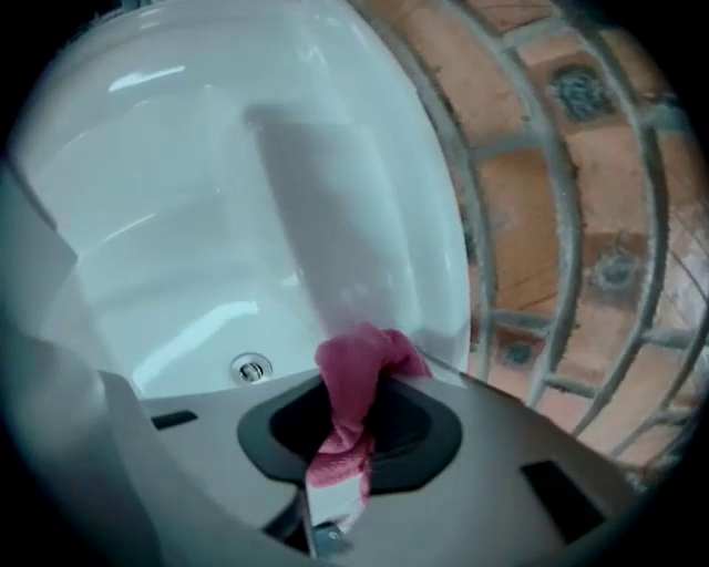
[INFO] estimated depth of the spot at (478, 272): 0.12 m
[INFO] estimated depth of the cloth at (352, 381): 0.08 m
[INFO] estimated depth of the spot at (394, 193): 0.11 m
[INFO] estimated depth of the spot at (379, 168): 0.10 m
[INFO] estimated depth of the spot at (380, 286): 0.13 m
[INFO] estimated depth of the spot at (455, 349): 0.15 m
